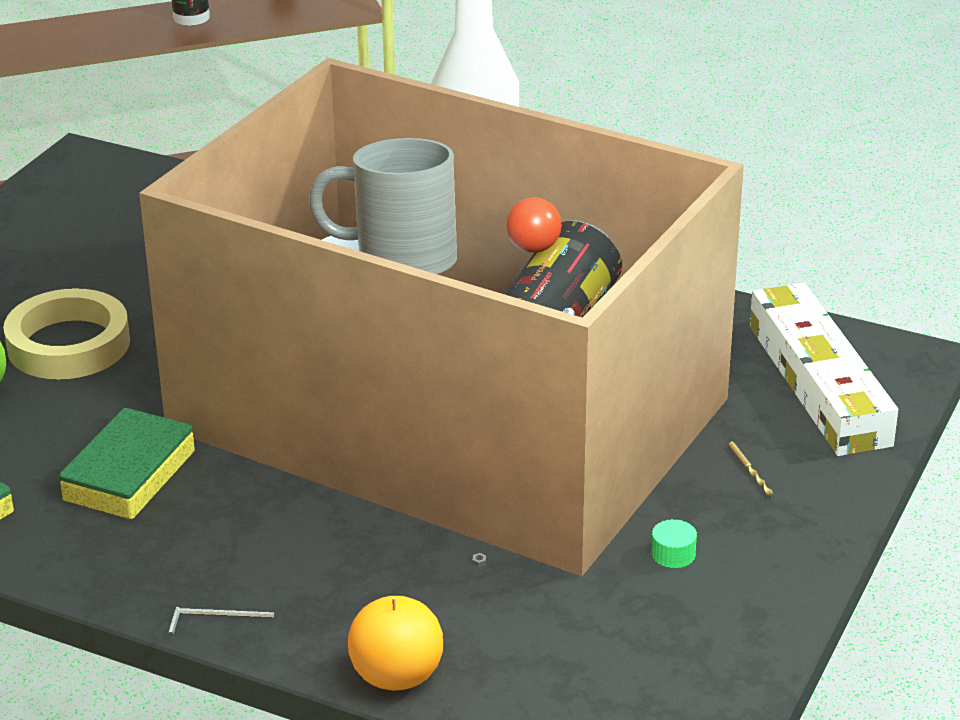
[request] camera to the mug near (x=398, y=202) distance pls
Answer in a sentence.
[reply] The range from the camera to the mug near (x=398, y=202) is 1.61 metres.
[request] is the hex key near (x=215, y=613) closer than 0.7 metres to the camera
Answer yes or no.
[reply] No
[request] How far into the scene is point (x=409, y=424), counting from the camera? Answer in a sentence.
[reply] Point (x=409, y=424) is at a depth of 1.60 metres.
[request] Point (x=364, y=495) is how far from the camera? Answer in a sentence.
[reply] Point (x=364, y=495) is at a depth of 1.67 metres.
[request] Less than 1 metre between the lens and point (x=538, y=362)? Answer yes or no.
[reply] No
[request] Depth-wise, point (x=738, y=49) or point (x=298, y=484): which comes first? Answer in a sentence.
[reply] Looking at point (x=738, y=49) and point (x=298, y=484), what sits nearer the lens is point (x=298, y=484).
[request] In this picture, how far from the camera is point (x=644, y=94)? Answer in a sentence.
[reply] The estimated depth of point (x=644, y=94) from the camera is 3.60 metres.
